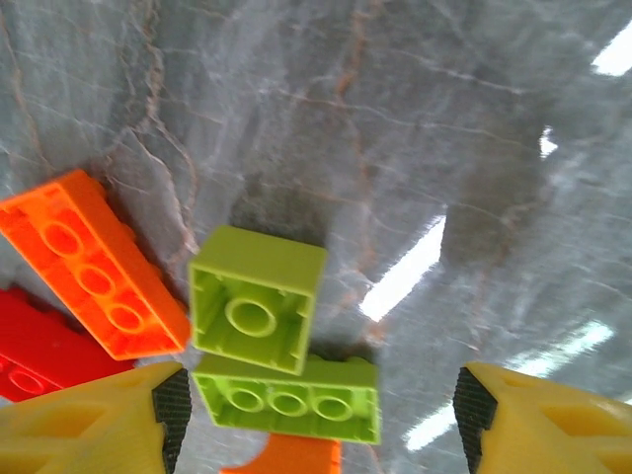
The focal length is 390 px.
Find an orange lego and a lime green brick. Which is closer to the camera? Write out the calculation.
Orange lego: pixel (62, 226), depth ≈ 10.9 cm
Lime green brick: pixel (330, 402), depth ≈ 13.4 cm
Compare the depths: 10.9 < 13.4
Closer to the camera: orange lego
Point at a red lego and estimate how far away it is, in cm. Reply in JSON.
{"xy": [46, 357], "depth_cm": 13.7}
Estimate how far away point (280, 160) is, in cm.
9.9
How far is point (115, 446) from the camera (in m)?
0.061
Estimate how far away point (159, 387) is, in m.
0.076
